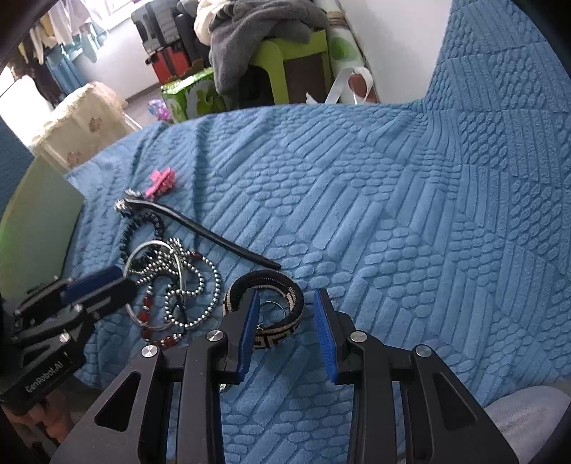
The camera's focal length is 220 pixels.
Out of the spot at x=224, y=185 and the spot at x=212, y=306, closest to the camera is the spot at x=212, y=306.
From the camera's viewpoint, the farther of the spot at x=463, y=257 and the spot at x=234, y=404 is the spot at x=463, y=257.
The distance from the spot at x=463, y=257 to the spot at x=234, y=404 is 196 millimetres.
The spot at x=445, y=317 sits 114 millimetres from the camera.
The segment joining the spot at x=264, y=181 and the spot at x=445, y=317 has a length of 176 millimetres.
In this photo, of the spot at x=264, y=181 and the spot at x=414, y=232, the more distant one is the spot at x=264, y=181.
